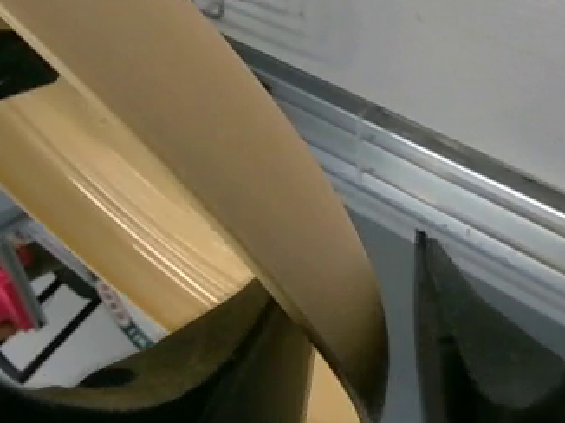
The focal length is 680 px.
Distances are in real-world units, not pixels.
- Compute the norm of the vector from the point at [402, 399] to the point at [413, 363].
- 6.6cm.
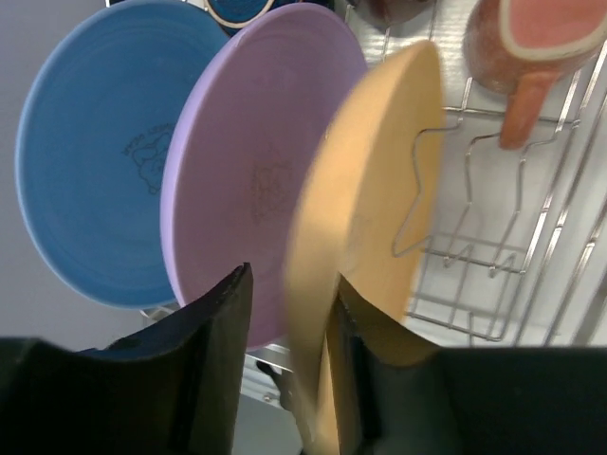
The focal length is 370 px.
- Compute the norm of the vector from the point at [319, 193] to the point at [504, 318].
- 27.5cm.
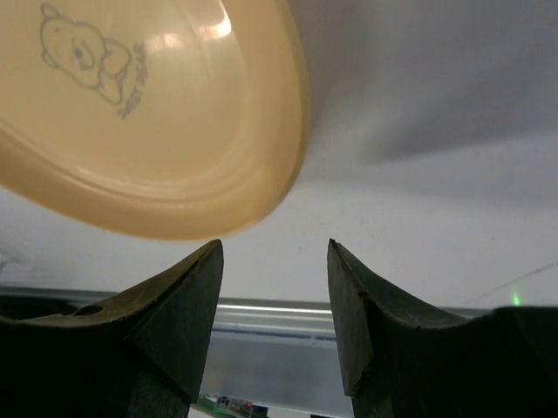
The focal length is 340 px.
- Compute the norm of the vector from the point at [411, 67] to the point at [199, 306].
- 11.4cm.
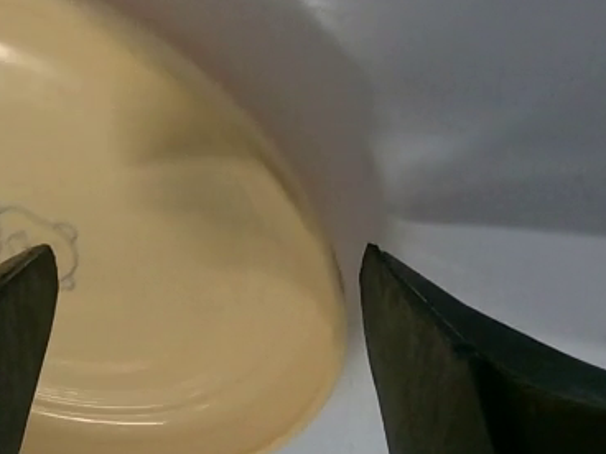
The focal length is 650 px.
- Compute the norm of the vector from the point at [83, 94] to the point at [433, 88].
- 8.1cm.
